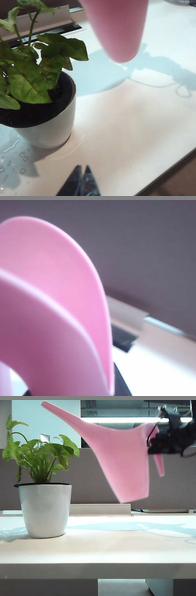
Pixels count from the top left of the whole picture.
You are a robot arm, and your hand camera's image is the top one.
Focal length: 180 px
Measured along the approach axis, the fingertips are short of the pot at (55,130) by 18.2 centimeters.
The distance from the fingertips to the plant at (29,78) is 15.5 centimeters.
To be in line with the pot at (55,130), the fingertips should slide 7.0 centimeters to the left.
